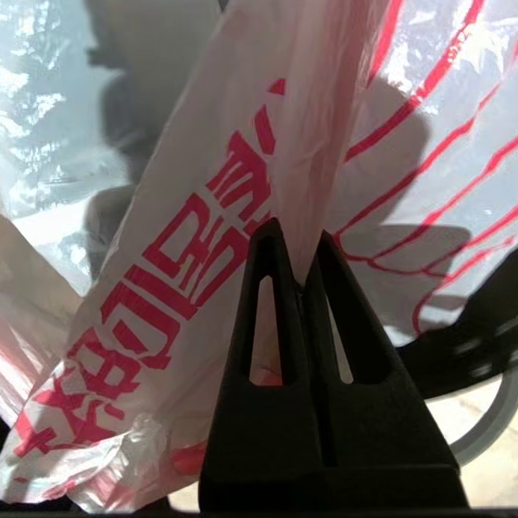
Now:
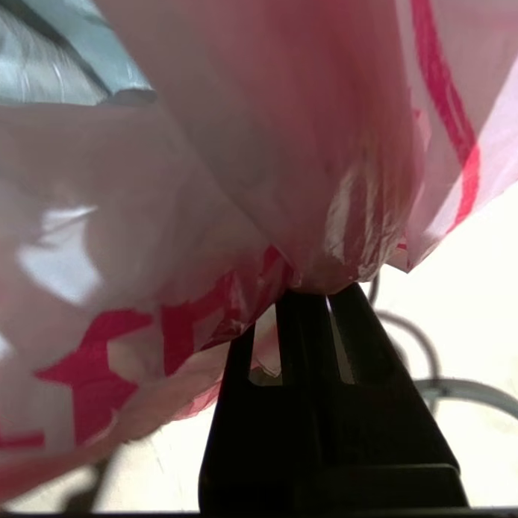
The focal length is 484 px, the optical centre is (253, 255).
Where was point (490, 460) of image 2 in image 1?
hidden
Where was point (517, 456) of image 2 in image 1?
hidden
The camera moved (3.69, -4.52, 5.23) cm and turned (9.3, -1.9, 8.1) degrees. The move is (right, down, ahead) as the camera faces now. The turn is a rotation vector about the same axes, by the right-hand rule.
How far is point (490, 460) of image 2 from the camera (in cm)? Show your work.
Same point in image 1: hidden, so can't triangulate
Depth by eye ~ 41.8 cm
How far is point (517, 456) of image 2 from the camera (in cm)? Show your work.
Same point in image 1: hidden, so can't triangulate
Depth by eye ~ 41.7 cm
